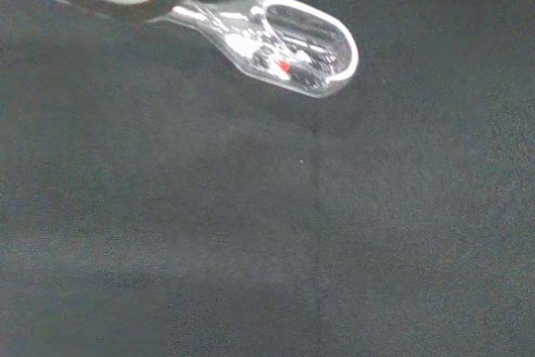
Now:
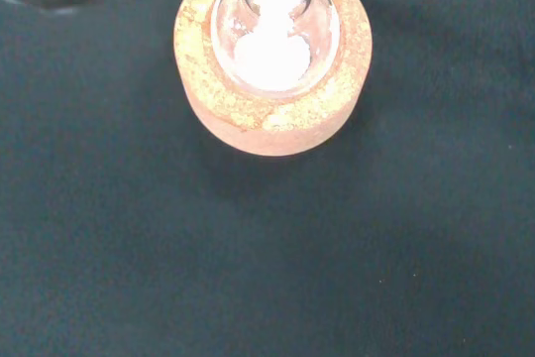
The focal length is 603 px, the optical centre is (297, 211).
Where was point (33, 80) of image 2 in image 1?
out of view
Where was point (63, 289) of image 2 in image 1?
out of view
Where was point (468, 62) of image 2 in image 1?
out of view
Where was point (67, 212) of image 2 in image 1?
out of view
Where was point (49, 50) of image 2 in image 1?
out of view
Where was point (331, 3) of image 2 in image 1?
out of view
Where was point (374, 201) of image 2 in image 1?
out of view
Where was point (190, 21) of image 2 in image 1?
out of view
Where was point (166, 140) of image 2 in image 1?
out of view
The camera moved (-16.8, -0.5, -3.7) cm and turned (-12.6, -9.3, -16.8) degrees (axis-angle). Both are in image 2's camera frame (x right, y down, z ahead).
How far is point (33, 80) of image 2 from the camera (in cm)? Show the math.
Same point in image 1: out of view, so can't triangulate
Depth ≈ 25.8 cm
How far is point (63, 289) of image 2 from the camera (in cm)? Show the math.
Same point in image 1: out of view, so can't triangulate
Depth ≈ 24.1 cm
